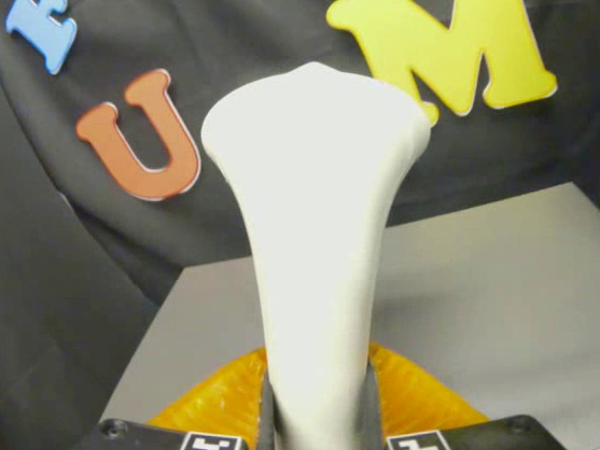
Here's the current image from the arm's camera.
By what amount is point [378, 13] deeper than point [245, 341]? In cm, please. Tell me briefly.
Close to 14 cm.
Depth order question: does the grey table near [541, 299] come after the orange garment near [417, 402] going away from the camera? Yes or no?
Yes.
Which one is more distant from the lens: point [140, 149] or point [310, 11]? Tell me briefly.
I think point [140, 149].
Check whether the distance from the camera to point [470, 78] exceeds 100 cm. Yes or no?
No.
The grey table near [541, 299] is how far from the orange garment near [417, 402]? In cm, please. Tell me briefly.
About 20 cm apart.
how far away is point [378, 13] from point [245, 341]
In cm, please. Tell me briefly.
Close to 57 cm.
Say the depth of point [317, 56]. In cm, please. Tell me briefly.
About 52 cm from the camera.
depth of point [392, 12]
In cm, please. Tell me briefly.
It's 45 cm away.
